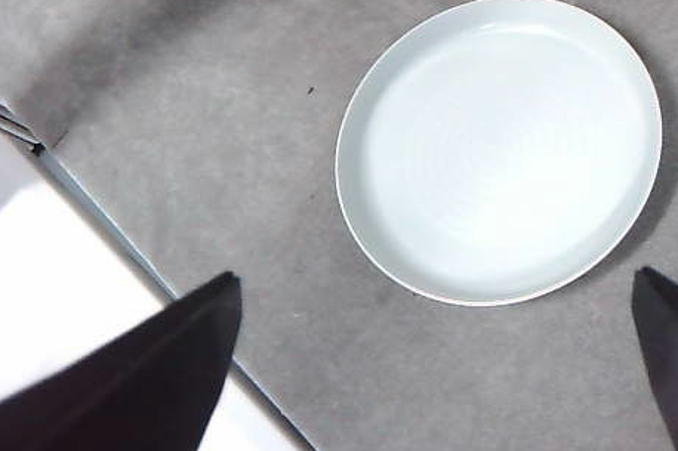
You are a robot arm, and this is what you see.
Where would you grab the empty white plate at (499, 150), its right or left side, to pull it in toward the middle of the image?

Left

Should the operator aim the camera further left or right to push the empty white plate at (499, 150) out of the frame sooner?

Left

